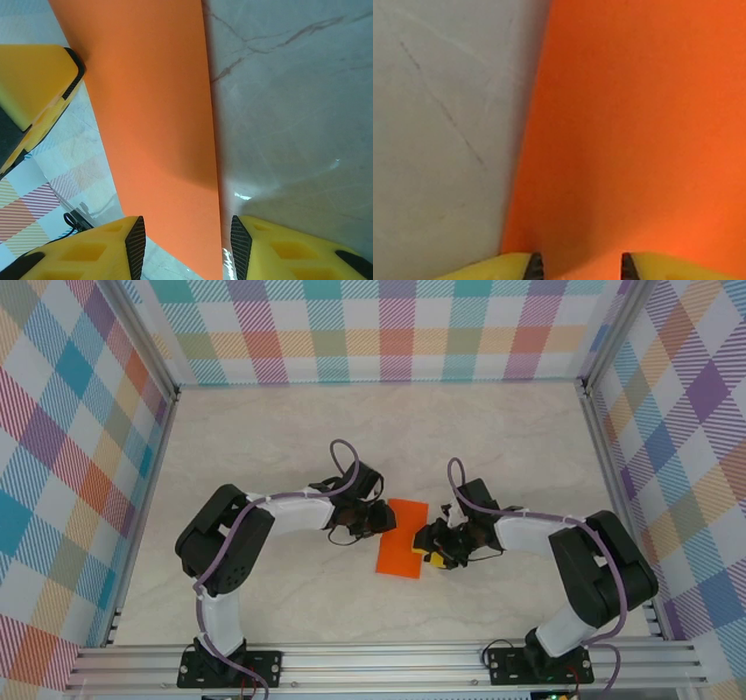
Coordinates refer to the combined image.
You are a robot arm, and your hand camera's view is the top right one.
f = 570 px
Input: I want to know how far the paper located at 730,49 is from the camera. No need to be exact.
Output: About 10 centimetres.
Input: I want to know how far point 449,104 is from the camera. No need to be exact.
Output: About 8 centimetres.
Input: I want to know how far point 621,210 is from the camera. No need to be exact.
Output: About 10 centimetres.
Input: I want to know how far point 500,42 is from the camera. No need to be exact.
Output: About 8 centimetres.
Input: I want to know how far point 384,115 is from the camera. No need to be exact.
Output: About 8 centimetres.
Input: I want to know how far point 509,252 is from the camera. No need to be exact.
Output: About 9 centimetres.
